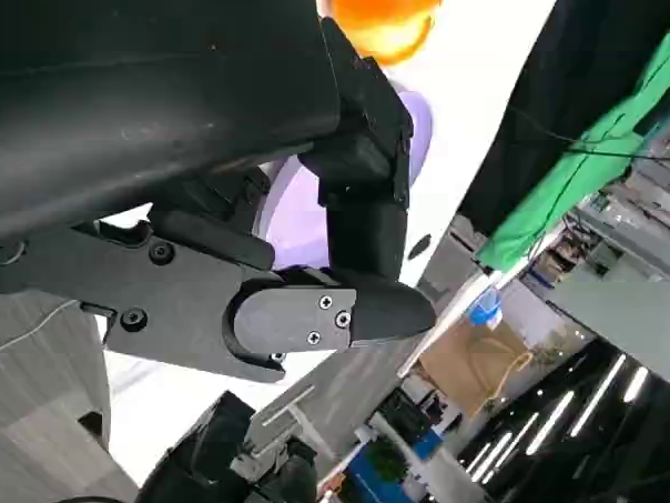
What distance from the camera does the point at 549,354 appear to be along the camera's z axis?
5.107 meters

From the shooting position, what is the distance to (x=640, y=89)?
62.3cm

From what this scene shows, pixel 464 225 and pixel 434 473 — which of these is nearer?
pixel 464 225

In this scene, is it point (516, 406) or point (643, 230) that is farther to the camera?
point (516, 406)

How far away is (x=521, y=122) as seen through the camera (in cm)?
74.4

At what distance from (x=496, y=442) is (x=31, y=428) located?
480.6cm

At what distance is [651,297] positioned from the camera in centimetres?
115.6

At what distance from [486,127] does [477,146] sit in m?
0.034

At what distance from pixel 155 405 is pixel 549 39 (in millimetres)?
714

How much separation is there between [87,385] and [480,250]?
4.638 ft

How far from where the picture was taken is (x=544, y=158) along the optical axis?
2.505ft

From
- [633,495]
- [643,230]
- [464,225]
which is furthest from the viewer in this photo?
[633,495]

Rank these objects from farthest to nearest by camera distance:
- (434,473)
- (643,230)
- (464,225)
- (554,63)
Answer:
(434,473)
(643,230)
(464,225)
(554,63)

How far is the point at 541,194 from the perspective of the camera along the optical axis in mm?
805

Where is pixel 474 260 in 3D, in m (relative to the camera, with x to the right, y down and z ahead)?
(0.334, 0.021, 1.040)

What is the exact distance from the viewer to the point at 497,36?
1.377ft

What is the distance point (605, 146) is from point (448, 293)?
648 mm

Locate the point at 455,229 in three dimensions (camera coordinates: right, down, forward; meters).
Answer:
(0.281, -0.052, 1.014)

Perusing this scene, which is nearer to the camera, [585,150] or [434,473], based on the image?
[585,150]

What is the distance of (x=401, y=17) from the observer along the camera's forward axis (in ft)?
0.904

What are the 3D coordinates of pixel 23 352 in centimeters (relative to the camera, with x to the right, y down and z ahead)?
(-86.2, 28.1, 122.6)

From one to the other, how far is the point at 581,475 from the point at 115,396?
14.075 feet

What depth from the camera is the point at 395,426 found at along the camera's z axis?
4.926 metres
